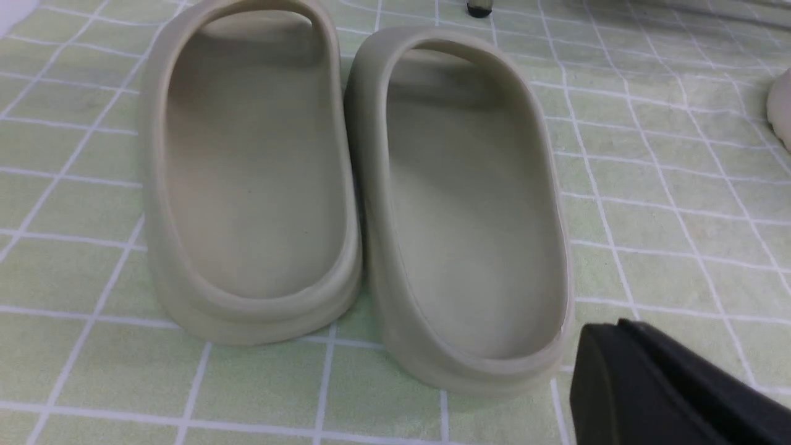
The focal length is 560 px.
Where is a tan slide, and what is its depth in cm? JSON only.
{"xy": [469, 211], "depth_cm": 27.9}
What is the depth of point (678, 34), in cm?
51.7
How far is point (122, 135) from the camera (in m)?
0.306
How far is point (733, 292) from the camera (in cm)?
29.5
